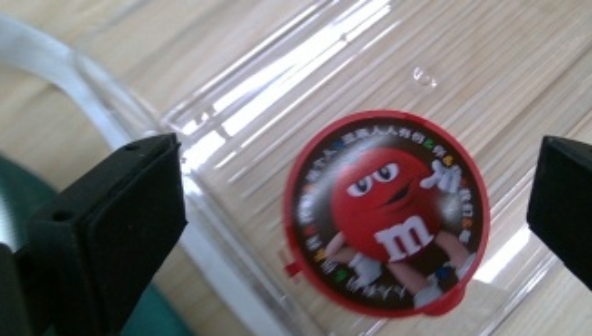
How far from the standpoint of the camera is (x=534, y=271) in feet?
0.62

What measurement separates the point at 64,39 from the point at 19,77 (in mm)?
31

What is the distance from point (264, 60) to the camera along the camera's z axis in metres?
0.22

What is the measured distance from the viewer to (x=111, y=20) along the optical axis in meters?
0.23

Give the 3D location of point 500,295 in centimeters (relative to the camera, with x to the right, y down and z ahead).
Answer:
(10.0, 6.3, 18.8)

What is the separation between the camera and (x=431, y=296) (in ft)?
0.38

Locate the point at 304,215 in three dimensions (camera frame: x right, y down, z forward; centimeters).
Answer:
(0.3, 1.4, 12.2)

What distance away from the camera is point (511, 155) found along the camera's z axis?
0.20 m

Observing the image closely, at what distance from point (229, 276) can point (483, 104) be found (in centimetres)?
16.1

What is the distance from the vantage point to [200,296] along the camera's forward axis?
0.19 m

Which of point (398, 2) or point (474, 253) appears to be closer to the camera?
point (474, 253)

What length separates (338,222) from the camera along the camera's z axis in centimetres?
12.0

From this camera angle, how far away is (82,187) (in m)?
0.07

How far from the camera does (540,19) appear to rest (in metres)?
0.22

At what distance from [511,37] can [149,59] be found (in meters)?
0.21

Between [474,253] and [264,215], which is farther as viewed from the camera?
[264,215]

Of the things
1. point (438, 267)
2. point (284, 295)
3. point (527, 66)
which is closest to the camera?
point (438, 267)

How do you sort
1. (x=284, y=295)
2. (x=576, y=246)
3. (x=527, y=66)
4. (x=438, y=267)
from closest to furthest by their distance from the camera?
(x=576, y=246)
(x=438, y=267)
(x=284, y=295)
(x=527, y=66)

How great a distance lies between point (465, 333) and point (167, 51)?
0.21 metres

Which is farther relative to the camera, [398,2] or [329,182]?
[398,2]

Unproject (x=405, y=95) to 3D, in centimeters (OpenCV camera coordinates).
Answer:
(6.0, -4.0, 21.1)

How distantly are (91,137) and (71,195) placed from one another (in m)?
0.16

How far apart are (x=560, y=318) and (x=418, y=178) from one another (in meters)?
0.13
